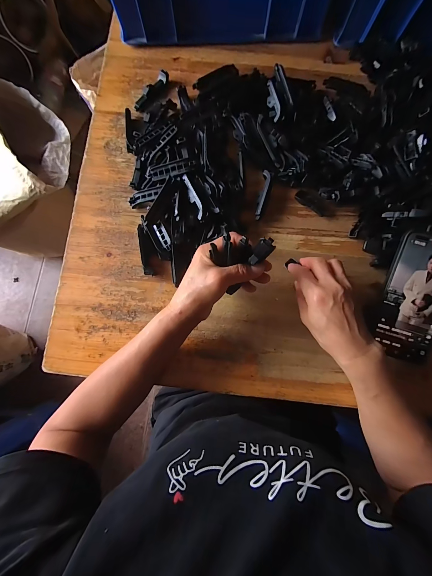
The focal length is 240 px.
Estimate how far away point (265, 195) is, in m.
0.349
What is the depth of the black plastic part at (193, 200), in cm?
33.1
